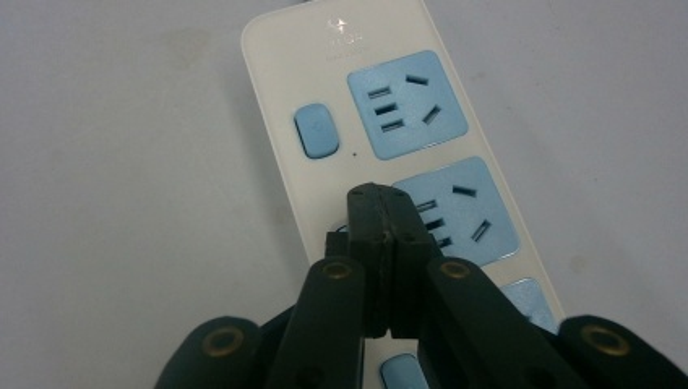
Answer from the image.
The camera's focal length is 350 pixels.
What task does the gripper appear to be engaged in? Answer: Apparently pressing a power strip switch
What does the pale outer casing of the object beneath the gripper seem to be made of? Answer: Hard plastic
From where the camera stands, is the spot at (351, 276) or the spot at (64, 307) closer? Answer: the spot at (351, 276)
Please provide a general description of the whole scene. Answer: A black gripper with its jaws closed extends over a white power strip with light blue socket panels and blue switches. The strip lies diagonally on a plain, pale grey surface. The gripper hides part of the strip, and no plugs are visible in the uncovered sockets.
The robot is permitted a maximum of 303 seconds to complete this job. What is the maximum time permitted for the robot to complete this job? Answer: 303 seconds
What's nearer the camera in this picture, the small blue switch at (317, 128) or the spot at (435, 299)? Answer: the spot at (435, 299)
The spot at (619, 334) and the spot at (146, 149): which is further from the camera? Answer: the spot at (146, 149)
